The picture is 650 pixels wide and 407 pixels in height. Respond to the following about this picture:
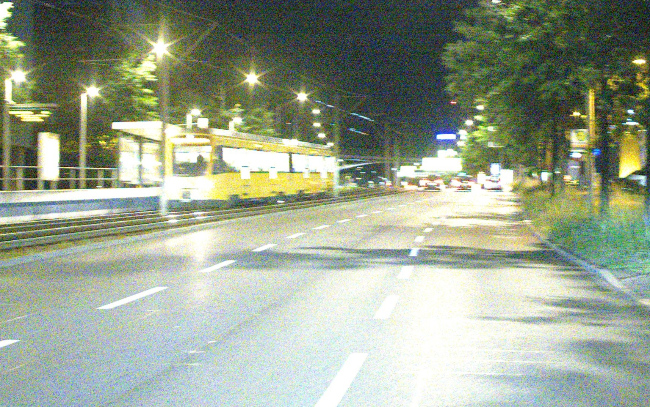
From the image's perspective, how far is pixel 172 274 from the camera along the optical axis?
20089mm

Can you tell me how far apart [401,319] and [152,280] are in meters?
5.72

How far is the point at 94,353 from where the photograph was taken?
11.5 metres

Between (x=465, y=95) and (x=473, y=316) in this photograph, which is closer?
(x=473, y=316)

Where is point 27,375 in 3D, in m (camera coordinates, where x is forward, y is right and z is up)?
(10.20, -2.33, -1.34)

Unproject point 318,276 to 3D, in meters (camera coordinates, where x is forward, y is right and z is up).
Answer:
(20.97, -0.10, -1.16)

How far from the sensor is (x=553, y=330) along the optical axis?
549 inches

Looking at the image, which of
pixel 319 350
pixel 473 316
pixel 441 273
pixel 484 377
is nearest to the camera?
pixel 484 377

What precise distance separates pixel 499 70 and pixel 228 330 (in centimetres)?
3965

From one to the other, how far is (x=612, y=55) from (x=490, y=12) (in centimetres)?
2347

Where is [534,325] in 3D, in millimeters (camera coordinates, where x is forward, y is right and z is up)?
(14368, 2323, -1335)

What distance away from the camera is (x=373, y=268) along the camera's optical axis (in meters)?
22.9

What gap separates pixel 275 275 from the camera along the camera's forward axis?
20.7 m

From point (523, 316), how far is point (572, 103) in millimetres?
39400

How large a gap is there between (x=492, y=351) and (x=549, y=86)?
41.7 metres

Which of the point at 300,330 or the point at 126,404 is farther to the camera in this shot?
the point at 300,330

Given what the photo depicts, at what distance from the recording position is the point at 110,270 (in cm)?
2034

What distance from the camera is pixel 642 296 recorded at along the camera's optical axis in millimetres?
18046

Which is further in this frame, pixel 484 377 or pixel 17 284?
pixel 17 284

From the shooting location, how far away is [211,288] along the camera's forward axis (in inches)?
713

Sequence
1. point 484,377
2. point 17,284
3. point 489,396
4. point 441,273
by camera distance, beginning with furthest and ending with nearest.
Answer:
point 441,273 > point 17,284 > point 484,377 > point 489,396

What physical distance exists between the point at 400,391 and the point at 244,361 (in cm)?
187

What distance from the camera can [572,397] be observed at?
9536mm
